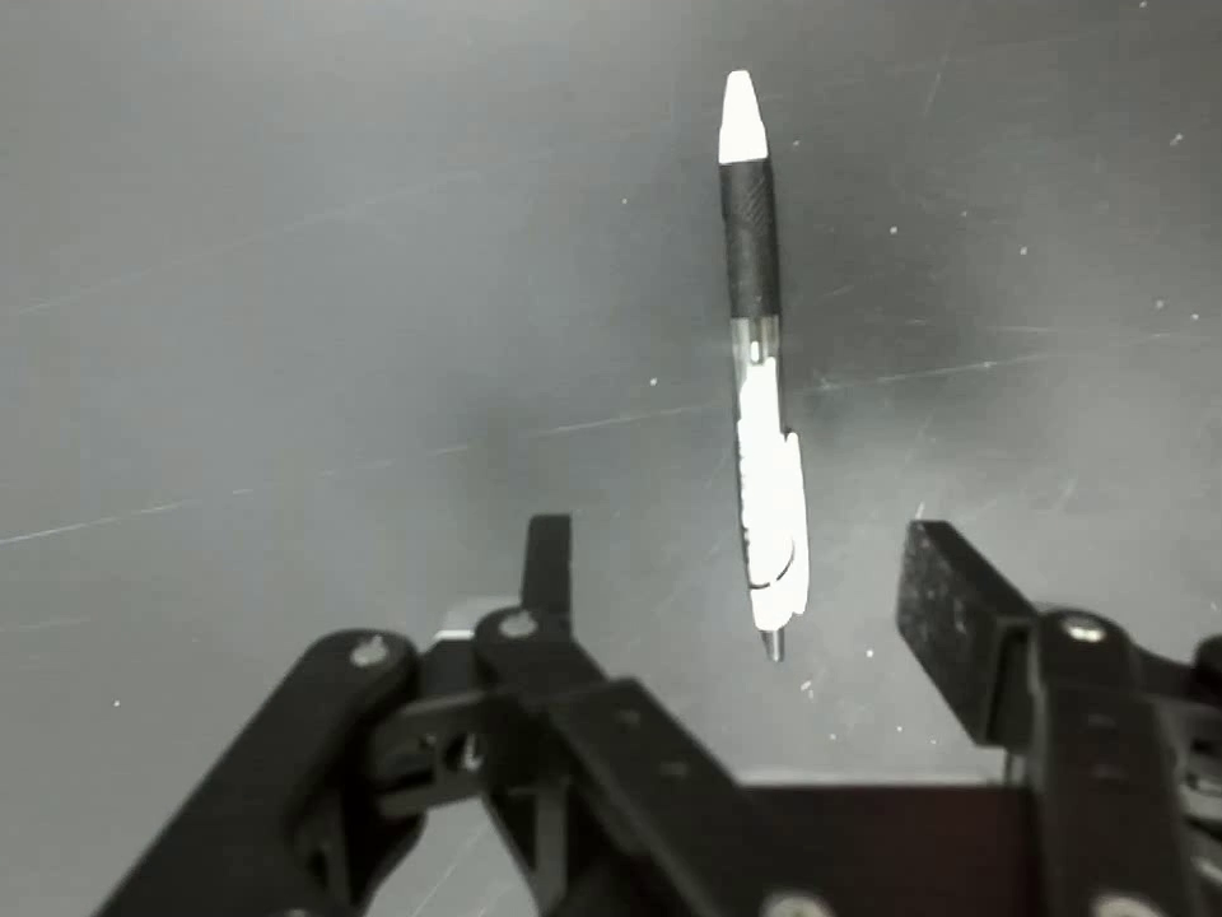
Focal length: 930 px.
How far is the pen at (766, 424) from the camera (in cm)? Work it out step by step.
Real size ~ 14.3 cm
Endpoints: (744, 71), (781, 657)
Apparent size = sqrt((781 - 744)**2 + (657 - 71)**2) = 587 px
Distance = focal length * real size / apparent size = 930 * 14.3 / 587 = 22.7 cm
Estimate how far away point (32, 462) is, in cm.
26.0
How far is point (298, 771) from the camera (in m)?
0.094
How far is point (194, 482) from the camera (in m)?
0.255
